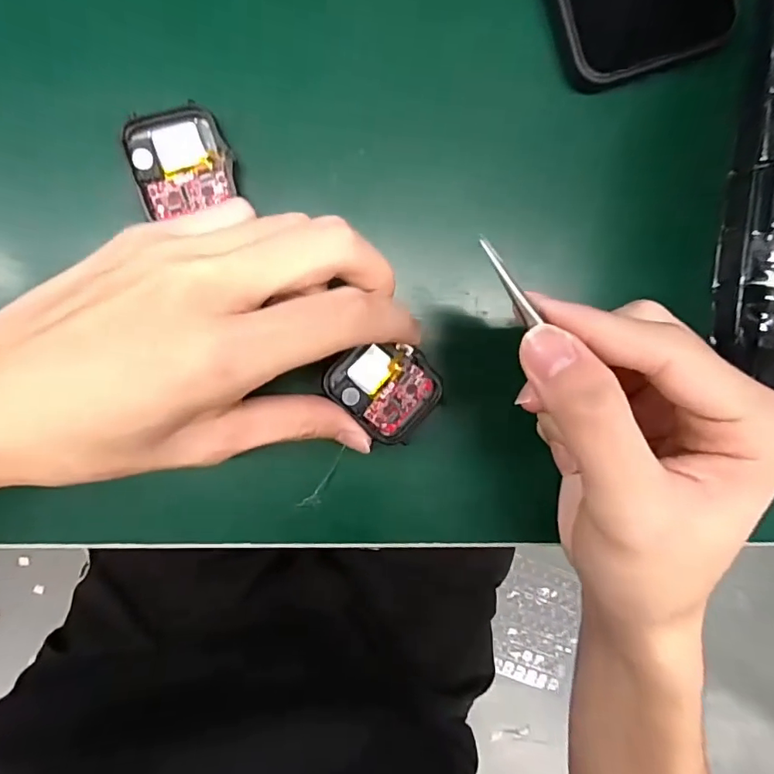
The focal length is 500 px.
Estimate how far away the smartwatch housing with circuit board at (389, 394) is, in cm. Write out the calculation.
Opposite edges: (343, 353), (418, 426)
Actual size ≈ 4.3 cm
Apparent size = √((418 − 343)² + (426 − 353)²) = 105 px
Distance = focal length × actual size / apparent size = 500 × 4.3 / 105 = 20.5 cm
